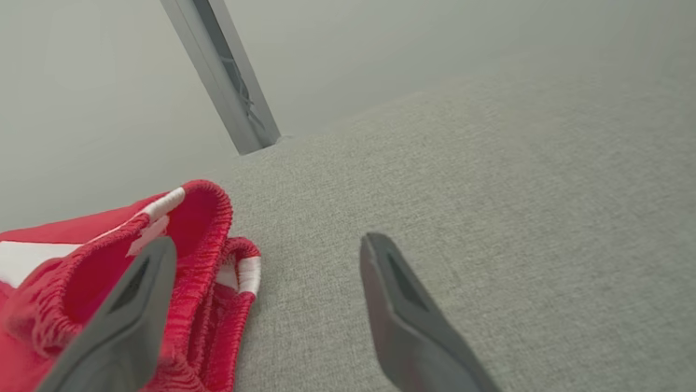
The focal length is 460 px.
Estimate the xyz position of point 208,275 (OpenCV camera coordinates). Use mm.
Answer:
(-59, 34, 188)

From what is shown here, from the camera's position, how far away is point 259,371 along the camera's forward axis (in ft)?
0.587

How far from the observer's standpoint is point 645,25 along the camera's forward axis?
1.131 feet

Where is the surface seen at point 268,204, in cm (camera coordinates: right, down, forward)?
(-5.0, 0.6, 28.5)

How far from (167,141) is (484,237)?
1.821 ft

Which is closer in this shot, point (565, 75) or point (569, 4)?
point (565, 75)

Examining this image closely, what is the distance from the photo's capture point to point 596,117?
0.267 metres

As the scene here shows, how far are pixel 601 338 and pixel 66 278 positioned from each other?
192 millimetres

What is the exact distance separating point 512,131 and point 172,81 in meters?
0.484

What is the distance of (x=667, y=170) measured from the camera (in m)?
0.218

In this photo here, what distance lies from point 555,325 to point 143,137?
61.3 centimetres

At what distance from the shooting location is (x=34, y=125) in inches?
23.52

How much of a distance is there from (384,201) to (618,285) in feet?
0.362

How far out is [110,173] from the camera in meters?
0.657

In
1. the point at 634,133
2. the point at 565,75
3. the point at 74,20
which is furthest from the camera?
the point at 74,20

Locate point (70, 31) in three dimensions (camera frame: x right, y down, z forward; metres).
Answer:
(-0.360, -0.217, 0.548)

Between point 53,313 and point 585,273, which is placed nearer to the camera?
point 53,313

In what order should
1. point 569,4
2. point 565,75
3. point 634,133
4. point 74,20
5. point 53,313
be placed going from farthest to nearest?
point 569,4, point 74,20, point 565,75, point 634,133, point 53,313

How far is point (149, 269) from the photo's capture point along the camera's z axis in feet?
0.289

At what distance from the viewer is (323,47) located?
2.028 feet

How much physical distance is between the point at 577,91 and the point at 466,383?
0.871ft

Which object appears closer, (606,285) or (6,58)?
(606,285)

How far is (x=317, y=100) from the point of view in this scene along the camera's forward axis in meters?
0.660
